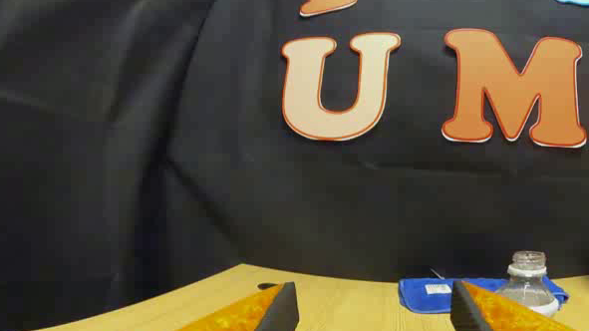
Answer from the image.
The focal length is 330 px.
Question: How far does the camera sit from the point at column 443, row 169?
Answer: Around 67.9 cm.

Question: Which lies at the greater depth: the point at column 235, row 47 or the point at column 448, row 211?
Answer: The point at column 235, row 47.

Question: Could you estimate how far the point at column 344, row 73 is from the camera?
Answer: Around 81.8 cm.

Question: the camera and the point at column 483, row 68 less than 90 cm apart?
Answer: Yes.

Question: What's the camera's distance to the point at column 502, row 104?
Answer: Around 61.3 cm.

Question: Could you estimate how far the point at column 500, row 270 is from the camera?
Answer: Around 61.5 cm.

